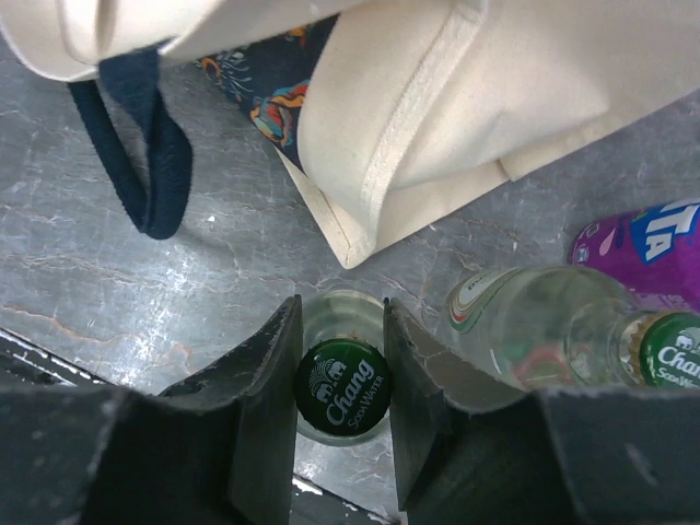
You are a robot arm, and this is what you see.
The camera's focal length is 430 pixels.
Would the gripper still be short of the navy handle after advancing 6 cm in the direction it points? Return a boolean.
False
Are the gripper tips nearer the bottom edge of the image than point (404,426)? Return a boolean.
False.
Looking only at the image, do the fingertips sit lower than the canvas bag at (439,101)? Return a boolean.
True.
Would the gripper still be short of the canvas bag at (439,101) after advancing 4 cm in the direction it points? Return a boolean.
True
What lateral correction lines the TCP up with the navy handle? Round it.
6 cm left.
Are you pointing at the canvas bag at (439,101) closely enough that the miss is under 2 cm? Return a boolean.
False
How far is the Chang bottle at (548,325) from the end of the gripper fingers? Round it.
Distance is 8 cm.
